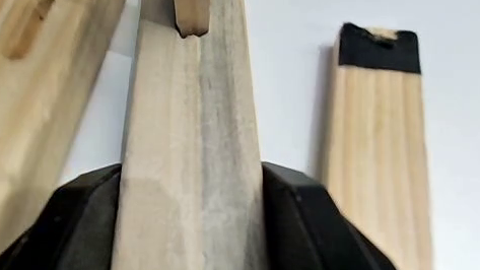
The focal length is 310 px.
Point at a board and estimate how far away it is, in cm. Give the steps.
Position in the image: (375, 180)
Opposite edges: (322, 176), (426, 169)
Size in the image = √((426 − 322)² + (176 − 169)²) = 104 px
Actual size ≈ 3.0 cm
Depth = focal length × actual size ÷ size in the image = 310 × 3.0 ÷ 104 = 8.9 cm
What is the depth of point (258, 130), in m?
0.10
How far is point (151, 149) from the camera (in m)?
0.09
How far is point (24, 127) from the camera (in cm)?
9.0
